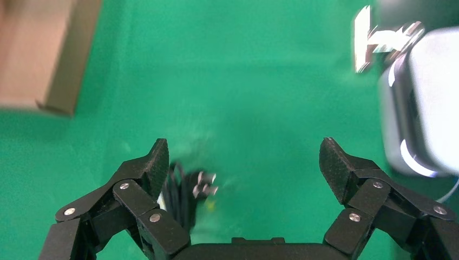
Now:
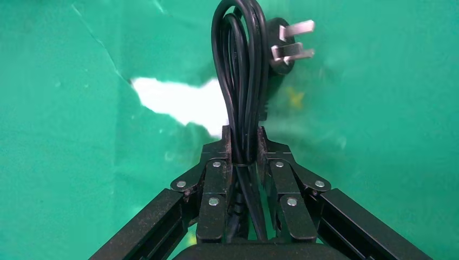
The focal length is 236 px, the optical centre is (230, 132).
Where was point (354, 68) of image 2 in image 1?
[242, 186]
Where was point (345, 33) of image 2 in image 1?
[236, 167]
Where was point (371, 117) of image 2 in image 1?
[254, 215]
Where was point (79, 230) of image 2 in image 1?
out of view
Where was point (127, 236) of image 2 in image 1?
on the gripper
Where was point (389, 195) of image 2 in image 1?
out of view
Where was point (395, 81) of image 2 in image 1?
[264, 194]
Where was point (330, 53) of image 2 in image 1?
[229, 178]
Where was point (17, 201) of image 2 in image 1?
out of view
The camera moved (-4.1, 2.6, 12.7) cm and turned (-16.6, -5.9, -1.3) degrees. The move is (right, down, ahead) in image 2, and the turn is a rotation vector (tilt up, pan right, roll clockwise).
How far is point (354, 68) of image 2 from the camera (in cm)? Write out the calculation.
Same point in image 1: (242, 186)
Lens distortion: small
Corrected for the turn = (242, 186) rotated by (16.6, 5.9, 1.3) degrees = (266, 117)
Shift in x = 266 − 354 = -88 px
Pixels from centre = 266 − 230 = 36 px
Depth = (focal length × move right − pixels from centre × move ahead) ÷ shift = (236 × (-4.1) − 36 × 12.7) ÷ (-88) = (-967.6 − 457.2) ÷ (-88) = -1424.8 ÷ (-88) = 16.2 cm
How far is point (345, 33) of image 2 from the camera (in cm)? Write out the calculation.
Same point in image 1: (236, 167)
Lens distortion: small
Corrected for the turn = (236, 167) rotated by (16.6, 5.9, 1.3) degrees = (261, 99)
Shift in x = 261 − 345 = -84 px
Pixels from centre = 261 − 230 = 31 px
Depth = (focal length × move right − pixels from centre × move ahead) ÷ shift = (236 × (-4.1) − 31 × 12.7) ÷ (-84) = (-967.6 − 393.7) ÷ (-84) = -1361.3 ÷ (-84) = 16.2 cm
